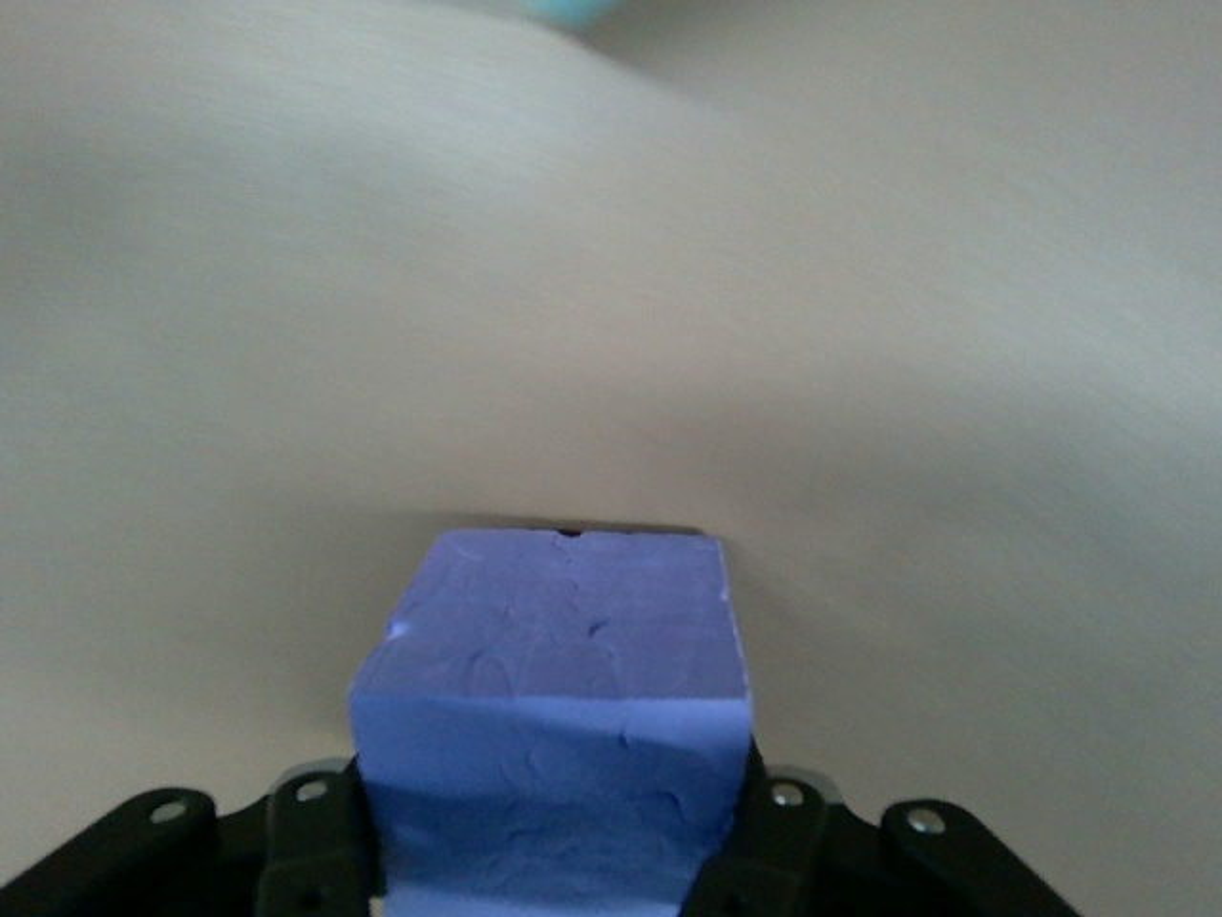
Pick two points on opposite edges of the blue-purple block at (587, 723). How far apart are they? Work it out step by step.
Real span ≈ 5.9 cm
Endpoints: (352, 723), (751, 723)
Span in pixels = 751 - 352 = 399 px
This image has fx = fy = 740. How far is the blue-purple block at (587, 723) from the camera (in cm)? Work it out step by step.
Depth = focal length · real span / span in pixels = 740 · 5.9 / 399 = 10.9 cm
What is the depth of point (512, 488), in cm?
16.9
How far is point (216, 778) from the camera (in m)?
0.20
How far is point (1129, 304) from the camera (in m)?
0.15
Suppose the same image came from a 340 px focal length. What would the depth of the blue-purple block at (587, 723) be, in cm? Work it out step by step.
Depth = focal length · real span / span in pixels = 340 · 5.9 / 399 = 5.0 cm
